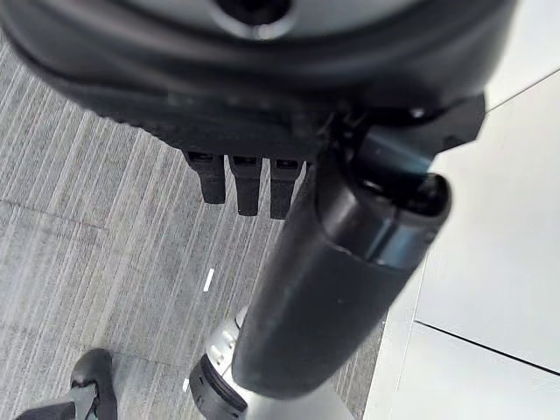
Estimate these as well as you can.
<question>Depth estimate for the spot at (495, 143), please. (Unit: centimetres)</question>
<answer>About 47 centimetres</answer>
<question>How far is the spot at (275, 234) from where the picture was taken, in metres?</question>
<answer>About 0.63 metres</answer>
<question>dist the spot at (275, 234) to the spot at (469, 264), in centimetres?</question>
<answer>About 39 centimetres</answer>
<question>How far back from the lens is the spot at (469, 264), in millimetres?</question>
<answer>About 453 millimetres</answer>
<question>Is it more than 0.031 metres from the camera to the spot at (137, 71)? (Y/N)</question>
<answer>Y</answer>
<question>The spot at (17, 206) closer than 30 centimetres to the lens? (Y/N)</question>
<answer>N</answer>
